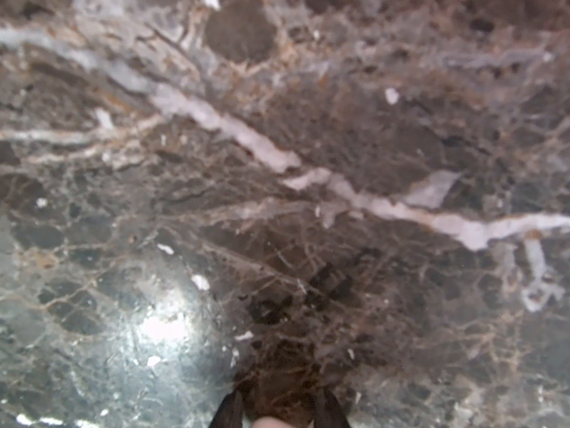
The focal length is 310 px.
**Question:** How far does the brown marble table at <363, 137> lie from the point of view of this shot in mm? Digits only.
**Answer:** 79

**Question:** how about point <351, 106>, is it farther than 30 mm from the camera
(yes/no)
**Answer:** yes

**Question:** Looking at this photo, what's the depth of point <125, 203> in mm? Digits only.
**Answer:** 81

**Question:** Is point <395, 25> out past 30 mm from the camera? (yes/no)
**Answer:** yes

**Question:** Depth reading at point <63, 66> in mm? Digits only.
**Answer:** 74

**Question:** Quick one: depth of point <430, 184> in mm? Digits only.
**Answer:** 81

